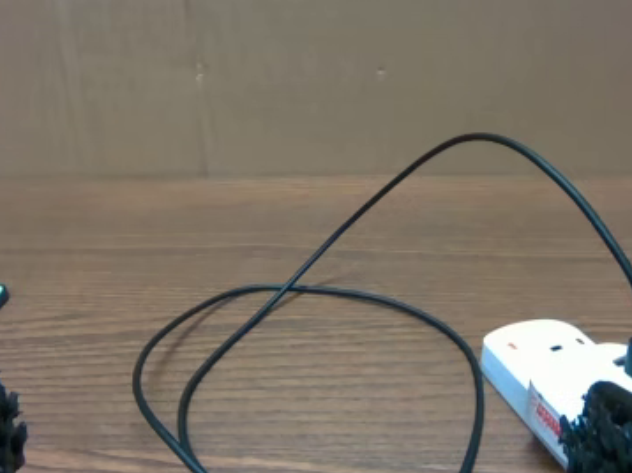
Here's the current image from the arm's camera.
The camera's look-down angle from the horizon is 30°.
